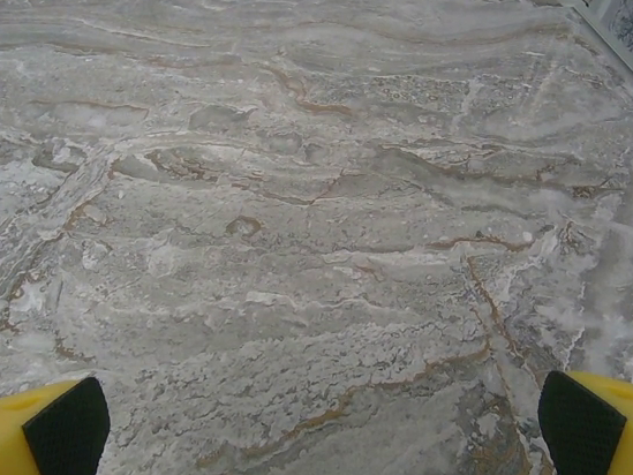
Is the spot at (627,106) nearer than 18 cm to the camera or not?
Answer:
No
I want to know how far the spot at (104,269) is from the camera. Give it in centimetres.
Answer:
18.3 cm, roughly.
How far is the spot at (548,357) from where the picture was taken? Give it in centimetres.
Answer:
The spot at (548,357) sits about 16.3 cm away.
